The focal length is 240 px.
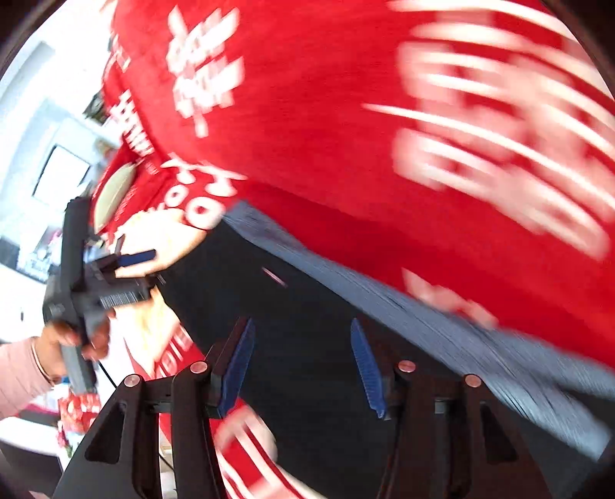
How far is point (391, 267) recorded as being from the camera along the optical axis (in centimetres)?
24.3

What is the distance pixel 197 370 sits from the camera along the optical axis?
0.242 ft

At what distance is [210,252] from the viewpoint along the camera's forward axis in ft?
1.061

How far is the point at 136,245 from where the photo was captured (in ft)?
1.605

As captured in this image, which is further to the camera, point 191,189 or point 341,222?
point 191,189

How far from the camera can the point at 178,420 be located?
5.0cm

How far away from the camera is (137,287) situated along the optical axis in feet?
0.664

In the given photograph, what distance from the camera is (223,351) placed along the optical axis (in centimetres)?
8.9

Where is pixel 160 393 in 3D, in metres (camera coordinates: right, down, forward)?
(-0.052, 0.049, 0.065)

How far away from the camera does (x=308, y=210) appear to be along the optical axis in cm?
30.3

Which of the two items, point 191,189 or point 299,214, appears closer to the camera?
point 299,214

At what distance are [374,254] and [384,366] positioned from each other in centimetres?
18.6

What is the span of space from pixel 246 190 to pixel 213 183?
11.4 cm

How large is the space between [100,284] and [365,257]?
290 mm

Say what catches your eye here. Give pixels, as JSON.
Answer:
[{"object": "window", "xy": [58, 177]}]

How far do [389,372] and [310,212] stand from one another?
248 mm

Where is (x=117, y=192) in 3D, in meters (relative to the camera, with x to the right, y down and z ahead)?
(-0.915, -0.336, 0.869)
